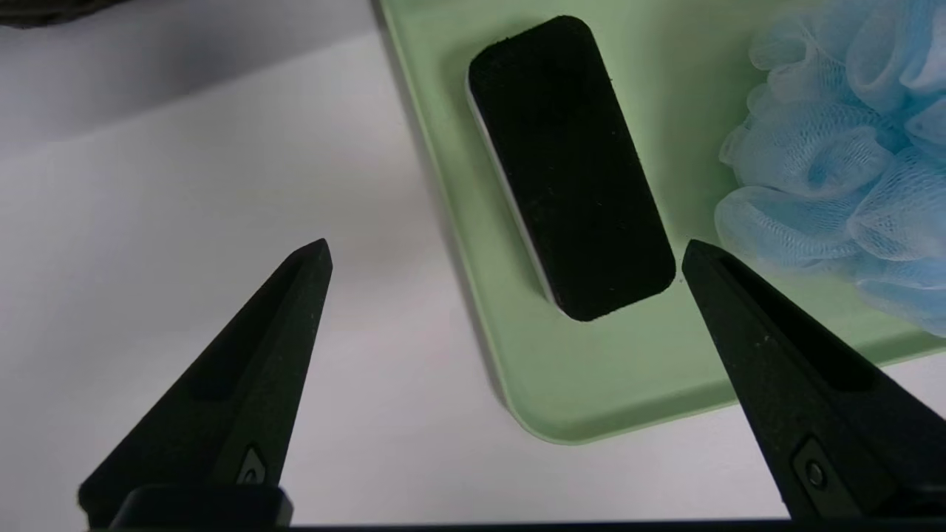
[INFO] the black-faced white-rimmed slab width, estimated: 5.6cm
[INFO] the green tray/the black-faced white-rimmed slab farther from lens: The green tray
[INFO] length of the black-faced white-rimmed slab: 12.3cm
